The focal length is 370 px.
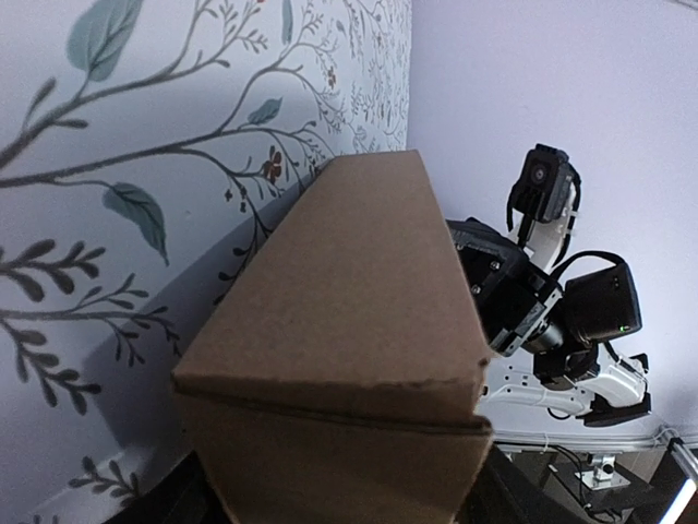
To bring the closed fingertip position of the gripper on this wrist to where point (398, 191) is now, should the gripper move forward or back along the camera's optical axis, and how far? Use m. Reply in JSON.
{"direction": "forward", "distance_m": 0.042}

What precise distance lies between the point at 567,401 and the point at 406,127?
506 millimetres

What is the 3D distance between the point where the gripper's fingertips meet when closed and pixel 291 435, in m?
0.04

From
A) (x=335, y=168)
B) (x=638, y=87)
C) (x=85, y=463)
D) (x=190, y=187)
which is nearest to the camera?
(x=85, y=463)

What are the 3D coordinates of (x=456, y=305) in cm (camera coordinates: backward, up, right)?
(-6.8, -0.9, 2.1)

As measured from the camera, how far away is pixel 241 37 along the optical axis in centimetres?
10.3

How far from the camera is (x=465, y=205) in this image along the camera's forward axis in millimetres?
661

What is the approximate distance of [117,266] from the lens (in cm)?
7.0

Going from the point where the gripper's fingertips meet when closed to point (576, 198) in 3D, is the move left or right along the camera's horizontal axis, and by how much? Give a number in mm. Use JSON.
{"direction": "right", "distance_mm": 169}

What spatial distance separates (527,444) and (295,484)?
0.84 metres

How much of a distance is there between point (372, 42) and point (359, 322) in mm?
300

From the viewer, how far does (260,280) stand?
82 millimetres

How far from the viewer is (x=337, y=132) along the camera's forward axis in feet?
0.72

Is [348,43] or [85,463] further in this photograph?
[348,43]

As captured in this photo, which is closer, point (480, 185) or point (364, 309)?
point (364, 309)

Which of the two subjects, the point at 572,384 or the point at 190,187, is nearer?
the point at 190,187

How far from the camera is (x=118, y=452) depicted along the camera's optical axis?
69 millimetres

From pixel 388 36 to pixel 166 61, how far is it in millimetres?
364

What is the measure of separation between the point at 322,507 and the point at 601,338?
296mm

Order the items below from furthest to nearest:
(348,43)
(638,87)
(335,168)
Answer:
(638,87), (348,43), (335,168)

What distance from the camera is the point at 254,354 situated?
0.197 feet

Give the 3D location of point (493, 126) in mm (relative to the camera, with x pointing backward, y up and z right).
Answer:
(-627, 242, 275)

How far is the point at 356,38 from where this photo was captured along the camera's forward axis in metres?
0.23

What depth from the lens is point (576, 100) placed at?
57.8 centimetres

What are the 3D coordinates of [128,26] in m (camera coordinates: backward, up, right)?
(-0.060, 0.049, -0.047)

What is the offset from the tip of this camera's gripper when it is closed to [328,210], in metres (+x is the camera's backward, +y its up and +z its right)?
(-0.029, 0.068, -0.006)

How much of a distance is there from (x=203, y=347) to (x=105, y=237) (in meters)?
0.03
